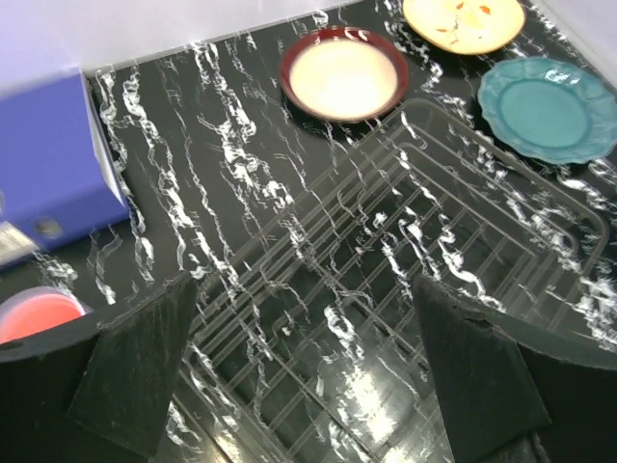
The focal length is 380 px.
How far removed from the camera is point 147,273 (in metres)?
0.468

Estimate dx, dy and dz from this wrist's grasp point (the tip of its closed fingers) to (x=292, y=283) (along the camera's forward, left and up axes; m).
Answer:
(0.315, 0.019, -0.040)

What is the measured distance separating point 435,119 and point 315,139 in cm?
18.7

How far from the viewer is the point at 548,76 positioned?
1.928 ft

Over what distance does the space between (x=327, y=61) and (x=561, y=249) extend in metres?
0.444

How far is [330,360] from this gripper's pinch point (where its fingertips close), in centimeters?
30.5

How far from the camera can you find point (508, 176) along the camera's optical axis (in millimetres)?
528

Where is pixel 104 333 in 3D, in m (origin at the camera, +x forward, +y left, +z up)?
(0.085, 0.047, -0.022)

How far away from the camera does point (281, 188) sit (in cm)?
51.8

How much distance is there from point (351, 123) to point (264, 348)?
345 millimetres

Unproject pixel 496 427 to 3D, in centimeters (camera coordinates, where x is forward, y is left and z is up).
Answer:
(8.5, -4.3, -4.4)

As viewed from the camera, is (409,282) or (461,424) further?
(409,282)

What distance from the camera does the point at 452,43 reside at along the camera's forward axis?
0.617 meters

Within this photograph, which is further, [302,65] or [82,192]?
[302,65]

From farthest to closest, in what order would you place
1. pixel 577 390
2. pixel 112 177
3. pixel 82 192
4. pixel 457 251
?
pixel 112 177
pixel 457 251
pixel 82 192
pixel 577 390

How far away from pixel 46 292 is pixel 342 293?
303mm

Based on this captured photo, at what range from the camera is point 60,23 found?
52.9 centimetres

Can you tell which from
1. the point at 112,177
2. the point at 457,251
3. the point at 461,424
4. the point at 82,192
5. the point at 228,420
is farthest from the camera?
the point at 112,177

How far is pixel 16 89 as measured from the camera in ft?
1.889

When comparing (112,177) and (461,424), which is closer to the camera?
(461,424)

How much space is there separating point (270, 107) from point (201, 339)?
0.353 meters

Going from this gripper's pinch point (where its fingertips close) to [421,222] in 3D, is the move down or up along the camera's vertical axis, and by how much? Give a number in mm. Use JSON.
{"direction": "up", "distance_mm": 36}

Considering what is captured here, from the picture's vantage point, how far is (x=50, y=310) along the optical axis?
1.080 ft

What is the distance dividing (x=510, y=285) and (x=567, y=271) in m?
0.079

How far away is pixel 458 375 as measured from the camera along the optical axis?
4.21 inches

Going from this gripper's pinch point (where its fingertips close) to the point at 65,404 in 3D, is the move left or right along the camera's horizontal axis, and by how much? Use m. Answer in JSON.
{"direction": "left", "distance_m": 0.044}

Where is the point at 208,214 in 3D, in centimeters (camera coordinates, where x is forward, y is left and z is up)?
(50.2, 13.5, 2.7)
